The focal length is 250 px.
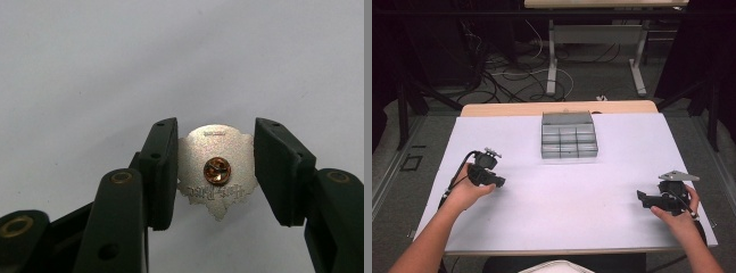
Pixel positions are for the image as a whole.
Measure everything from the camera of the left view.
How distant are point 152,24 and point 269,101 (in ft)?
0.28

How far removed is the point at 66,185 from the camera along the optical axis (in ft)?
0.48

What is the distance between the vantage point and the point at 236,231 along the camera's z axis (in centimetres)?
13.5

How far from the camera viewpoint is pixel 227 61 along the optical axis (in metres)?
0.15

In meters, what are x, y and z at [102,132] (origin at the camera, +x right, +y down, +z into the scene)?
(-0.046, -0.002, 0.148)

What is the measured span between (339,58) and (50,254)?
0.17 meters

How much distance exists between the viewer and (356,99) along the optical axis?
0.14m

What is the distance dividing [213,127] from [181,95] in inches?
1.76

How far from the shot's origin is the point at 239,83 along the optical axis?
5.74 inches

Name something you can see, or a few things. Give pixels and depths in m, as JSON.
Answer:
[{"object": "small silver pin badge", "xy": [219, 171], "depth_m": 0.104}, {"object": "white table", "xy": [73, 68], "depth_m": 0.154}]

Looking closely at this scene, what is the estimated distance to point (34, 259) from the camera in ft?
0.18

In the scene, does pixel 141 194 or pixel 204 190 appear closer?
pixel 141 194

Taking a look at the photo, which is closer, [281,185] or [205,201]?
[281,185]

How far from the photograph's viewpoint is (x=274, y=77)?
0.14 m

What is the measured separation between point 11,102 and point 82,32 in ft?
0.20

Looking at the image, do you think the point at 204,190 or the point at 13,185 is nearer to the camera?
the point at 204,190

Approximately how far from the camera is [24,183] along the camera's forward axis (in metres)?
0.15

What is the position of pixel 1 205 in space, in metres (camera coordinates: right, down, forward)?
(-0.103, 0.039, 0.148)
